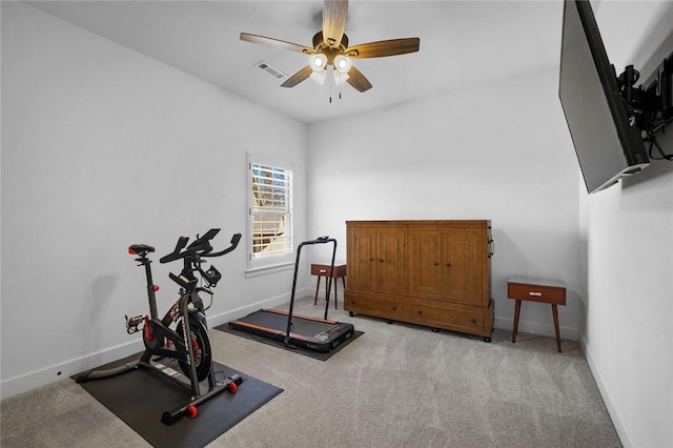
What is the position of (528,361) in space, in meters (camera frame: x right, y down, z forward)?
(1.82, 1.30, 2.87)

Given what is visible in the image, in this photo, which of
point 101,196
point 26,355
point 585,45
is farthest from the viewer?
point 101,196

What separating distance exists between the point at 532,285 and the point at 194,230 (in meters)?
3.84

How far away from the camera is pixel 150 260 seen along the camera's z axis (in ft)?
9.88

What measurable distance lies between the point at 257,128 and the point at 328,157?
1.32 metres

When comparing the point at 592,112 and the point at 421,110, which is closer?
the point at 592,112

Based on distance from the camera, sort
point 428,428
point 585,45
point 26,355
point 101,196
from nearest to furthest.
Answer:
point 585,45
point 428,428
point 26,355
point 101,196

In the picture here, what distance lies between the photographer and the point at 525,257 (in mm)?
3646

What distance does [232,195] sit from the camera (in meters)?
4.16

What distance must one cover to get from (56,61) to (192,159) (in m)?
1.40

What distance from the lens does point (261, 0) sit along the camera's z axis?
95.5 inches

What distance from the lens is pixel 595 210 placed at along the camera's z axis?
2.61 metres

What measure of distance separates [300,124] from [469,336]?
13.7 ft

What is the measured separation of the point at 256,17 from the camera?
2.64 metres

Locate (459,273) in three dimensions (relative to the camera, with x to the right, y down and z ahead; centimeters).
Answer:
(141, 57, 348)

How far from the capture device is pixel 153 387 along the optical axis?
2488 millimetres

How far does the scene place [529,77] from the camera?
3.62 meters

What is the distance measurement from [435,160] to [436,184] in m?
0.34

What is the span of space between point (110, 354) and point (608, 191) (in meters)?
4.46

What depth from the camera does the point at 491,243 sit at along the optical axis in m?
3.77

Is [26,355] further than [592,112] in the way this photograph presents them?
Yes

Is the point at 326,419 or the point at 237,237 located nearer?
the point at 326,419

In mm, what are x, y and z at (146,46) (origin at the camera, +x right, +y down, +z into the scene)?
(-1918, -1791, 3062)
